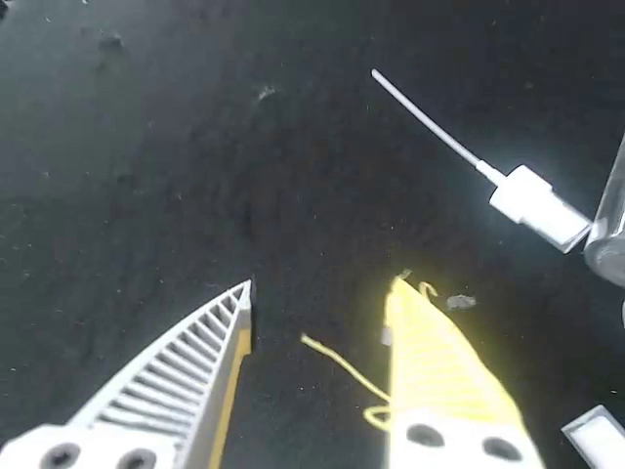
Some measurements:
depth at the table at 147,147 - 331 mm.
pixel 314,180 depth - 270 mm.
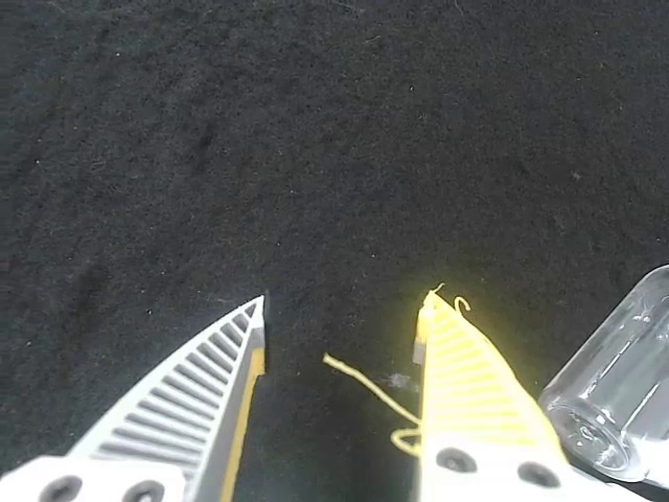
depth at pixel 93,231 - 181 mm.
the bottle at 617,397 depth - 171 mm.
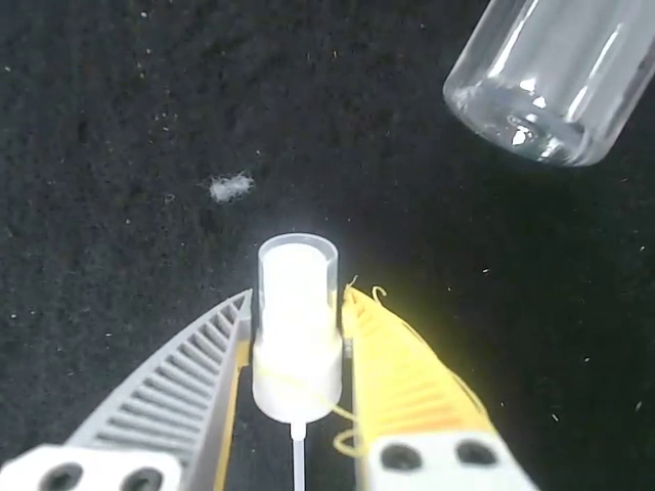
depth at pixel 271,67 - 141 mm.
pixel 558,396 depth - 151 mm.
